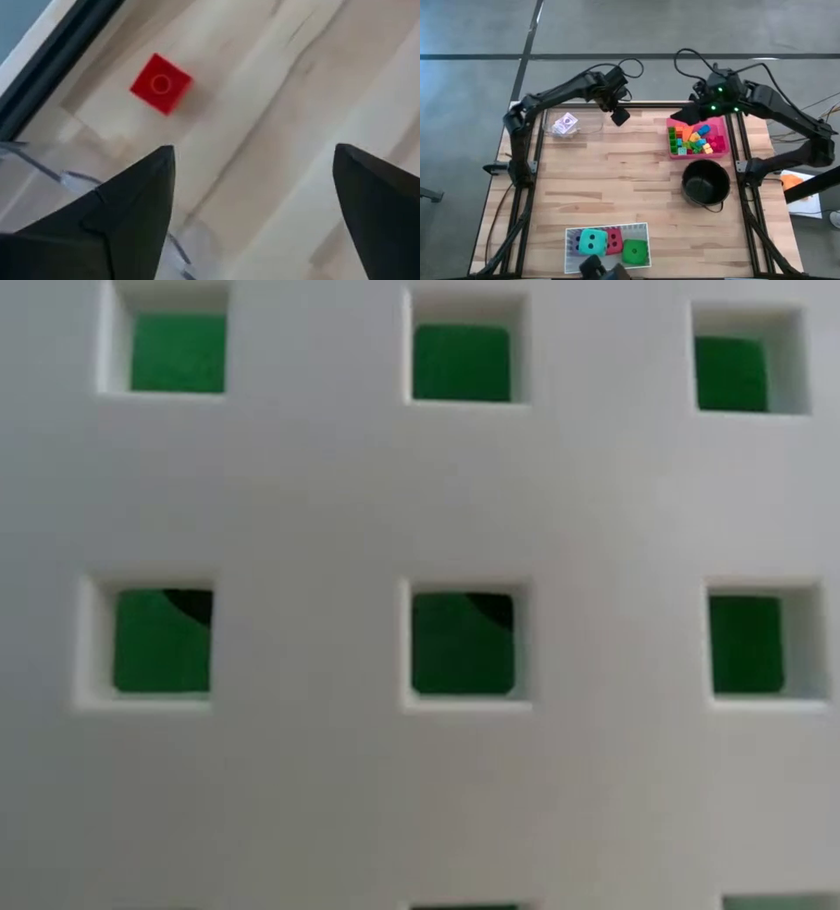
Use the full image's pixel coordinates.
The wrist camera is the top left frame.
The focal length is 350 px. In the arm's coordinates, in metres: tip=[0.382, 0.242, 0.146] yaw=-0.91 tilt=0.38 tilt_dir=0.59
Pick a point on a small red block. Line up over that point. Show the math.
Small red block: at (162, 83)
Going straight down, the gripper lands at: (233, 129)
Gap right in the picture: about -0.050 m
Gap up in the picture: about 0.032 m
Picture right, in the arm's axes = (cos(yaw), sin(yaw)) = (cos(-0.91), sin(-0.91)) = (0.614, -0.790)
Picture up, in the arm's axes = (-sin(yaw), cos(yaw)) = (0.790, 0.614)
Move = gap right * picture right + gap up * picture up = -0.050 * (0.614, -0.790) + 0.032 * (0.790, 0.614) = (-0.005, 0.059) m
Goal = tip + move = (0.382, 0.242) + (-0.005, 0.059) = (0.377, 0.301) m
Length of the move = sqrt((-0.005)^2 + 0.059^2) = 0.059 m
Lined up already (within 0.02 m)? 0.059 >= 0.02, so no
